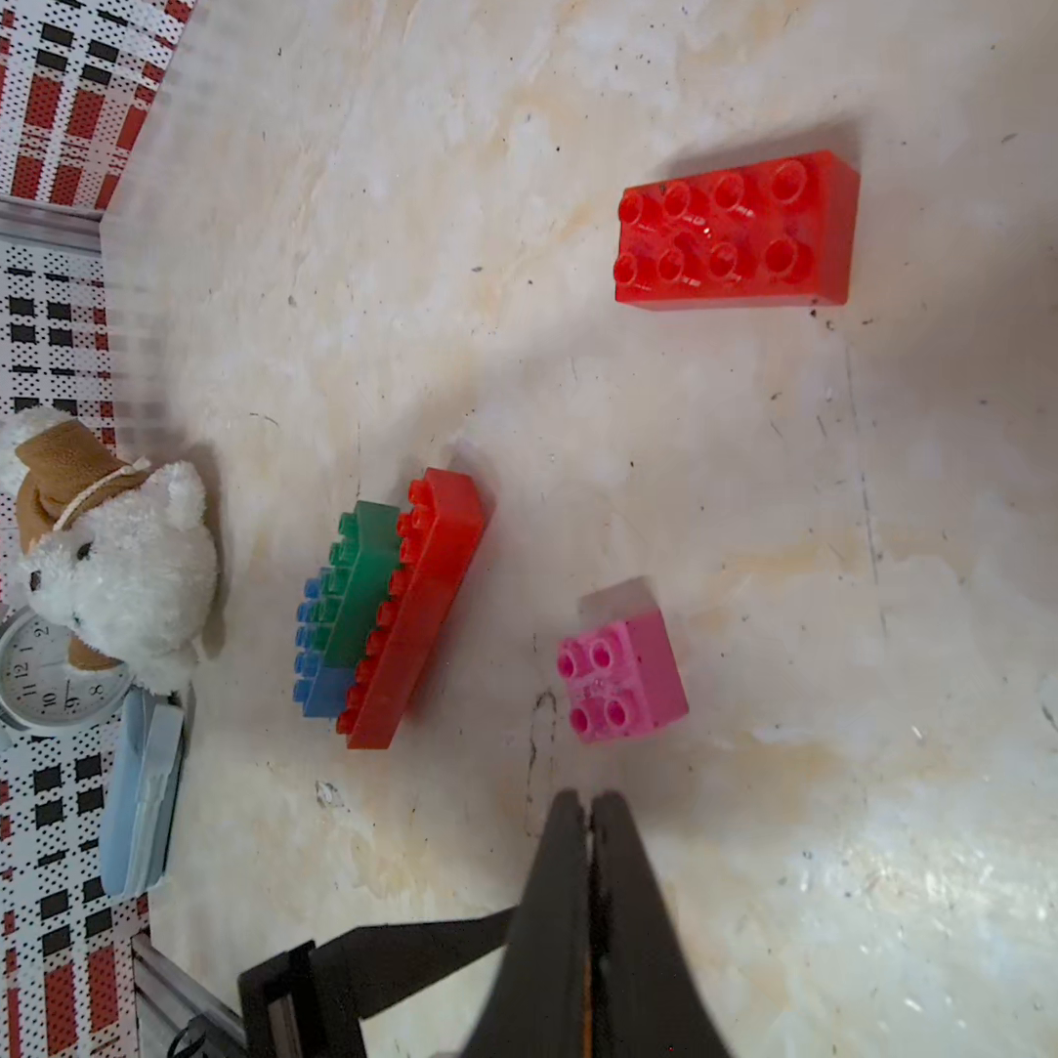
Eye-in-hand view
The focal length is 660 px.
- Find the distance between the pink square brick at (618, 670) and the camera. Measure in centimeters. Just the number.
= 20.5
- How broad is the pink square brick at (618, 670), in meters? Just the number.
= 0.036
